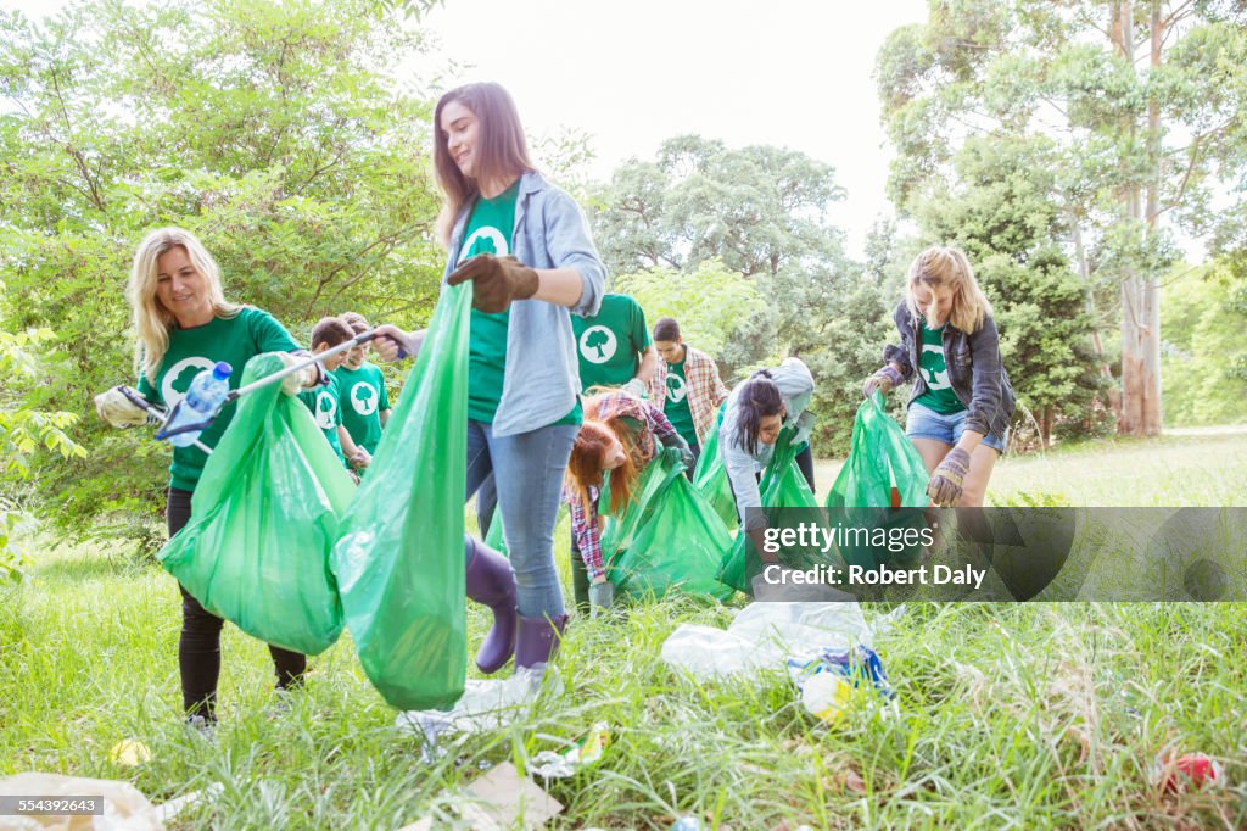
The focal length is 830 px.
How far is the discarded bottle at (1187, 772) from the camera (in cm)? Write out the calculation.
Edges: (1159, 780), (1224, 770)
Physical size ≈ 11.1 cm
Apparent size = sqrt((1224 - 1159)^2 + (780 - 770)^2) = 66 px
Depth = focal length * physical size / apparent size = 830 * 11.1 / 66 = 139.6 cm
